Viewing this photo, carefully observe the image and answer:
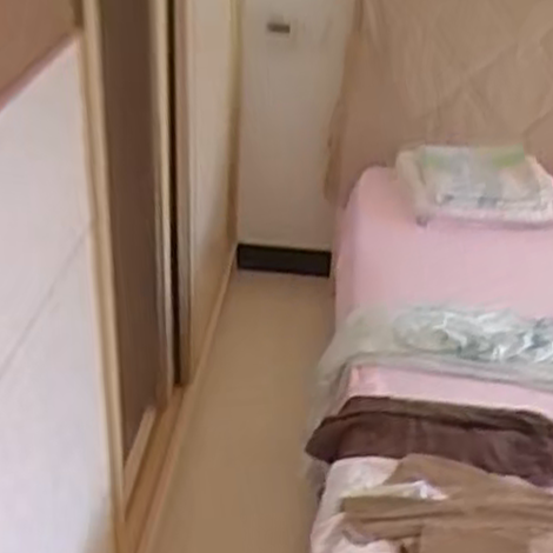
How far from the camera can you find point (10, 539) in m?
0.96

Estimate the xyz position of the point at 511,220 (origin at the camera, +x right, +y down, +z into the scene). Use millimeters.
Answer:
(600, -141, 2308)

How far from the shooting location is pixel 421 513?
132.5 cm

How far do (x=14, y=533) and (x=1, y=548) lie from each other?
3.0 cm

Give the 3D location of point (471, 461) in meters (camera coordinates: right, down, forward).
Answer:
(0.324, 0.308, 1.471)

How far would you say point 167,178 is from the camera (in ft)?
5.92

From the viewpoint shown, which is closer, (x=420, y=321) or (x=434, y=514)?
(x=434, y=514)

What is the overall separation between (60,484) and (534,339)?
1013 millimetres

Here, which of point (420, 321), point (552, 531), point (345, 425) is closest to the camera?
point (552, 531)

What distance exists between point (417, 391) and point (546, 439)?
268mm

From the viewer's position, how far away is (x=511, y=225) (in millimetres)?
2318

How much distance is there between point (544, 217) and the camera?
2.32 metres

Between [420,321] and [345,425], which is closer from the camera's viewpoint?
[345,425]

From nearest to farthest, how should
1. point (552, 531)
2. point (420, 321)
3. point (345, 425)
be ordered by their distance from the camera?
point (552, 531) < point (345, 425) < point (420, 321)

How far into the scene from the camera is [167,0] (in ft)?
4.39

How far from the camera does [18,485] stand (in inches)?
37.93

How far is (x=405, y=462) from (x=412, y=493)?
10.0 centimetres

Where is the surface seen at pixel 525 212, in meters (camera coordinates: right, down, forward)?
(0.634, -0.162, 2.300)

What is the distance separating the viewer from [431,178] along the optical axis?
2.33 metres

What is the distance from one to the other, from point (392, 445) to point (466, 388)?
0.780 feet

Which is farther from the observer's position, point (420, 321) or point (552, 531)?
point (420, 321)

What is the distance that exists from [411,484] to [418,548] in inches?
4.45

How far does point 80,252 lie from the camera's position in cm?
122.2
